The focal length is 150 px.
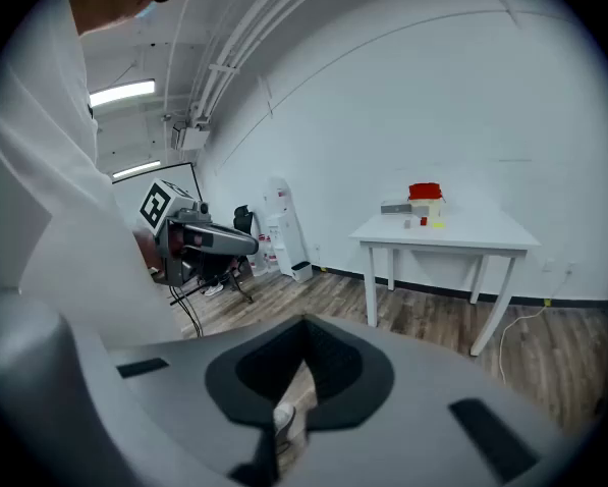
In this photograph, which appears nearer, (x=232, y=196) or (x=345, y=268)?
(x=345, y=268)

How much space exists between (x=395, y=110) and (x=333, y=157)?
64.9 cm

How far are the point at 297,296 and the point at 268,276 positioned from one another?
29.57 inches

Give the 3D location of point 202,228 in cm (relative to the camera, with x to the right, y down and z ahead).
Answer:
(-14.8, -2.1, 19.8)

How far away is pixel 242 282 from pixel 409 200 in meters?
2.273

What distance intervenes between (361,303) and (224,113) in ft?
11.817

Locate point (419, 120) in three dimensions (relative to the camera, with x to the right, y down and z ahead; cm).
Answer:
(78.4, -82.6, 71.5)

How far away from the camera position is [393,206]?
985 mm

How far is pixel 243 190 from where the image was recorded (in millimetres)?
2557

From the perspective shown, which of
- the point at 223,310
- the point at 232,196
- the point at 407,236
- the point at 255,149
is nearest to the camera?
the point at 407,236

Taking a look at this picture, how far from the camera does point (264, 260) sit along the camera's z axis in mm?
2311

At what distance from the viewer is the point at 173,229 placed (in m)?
0.194

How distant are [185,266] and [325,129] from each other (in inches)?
59.82

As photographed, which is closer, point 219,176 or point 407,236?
point 407,236

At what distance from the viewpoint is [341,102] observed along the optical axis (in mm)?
990

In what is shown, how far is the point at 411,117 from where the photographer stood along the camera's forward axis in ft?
2.415

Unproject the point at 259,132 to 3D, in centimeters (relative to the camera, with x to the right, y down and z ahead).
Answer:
(-61.0, -149.9, 175.9)

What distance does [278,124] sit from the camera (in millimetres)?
1506

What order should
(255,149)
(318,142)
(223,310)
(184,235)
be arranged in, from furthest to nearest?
(255,149) > (223,310) > (318,142) > (184,235)

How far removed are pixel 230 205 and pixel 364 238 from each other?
127.40 inches

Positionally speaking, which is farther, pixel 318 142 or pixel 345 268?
pixel 345 268

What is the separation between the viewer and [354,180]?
1.247 meters

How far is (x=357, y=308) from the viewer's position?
126.8 cm
